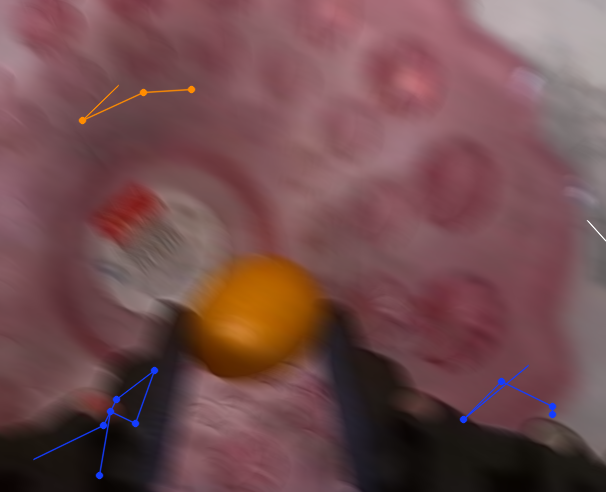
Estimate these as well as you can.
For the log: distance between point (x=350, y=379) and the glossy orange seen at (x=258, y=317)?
0.028 metres
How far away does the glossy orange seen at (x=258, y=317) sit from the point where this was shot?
0.107 metres
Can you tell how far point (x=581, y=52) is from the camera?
0.203 metres
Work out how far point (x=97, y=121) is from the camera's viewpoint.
0.189 metres
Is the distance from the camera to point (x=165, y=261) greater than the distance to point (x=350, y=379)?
yes
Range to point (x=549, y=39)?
0.205 metres
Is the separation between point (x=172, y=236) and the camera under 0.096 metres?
no
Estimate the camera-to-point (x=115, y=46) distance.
0.180 metres
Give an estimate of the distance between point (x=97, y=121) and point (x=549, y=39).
0.233 metres
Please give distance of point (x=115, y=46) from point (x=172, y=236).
0.090 metres
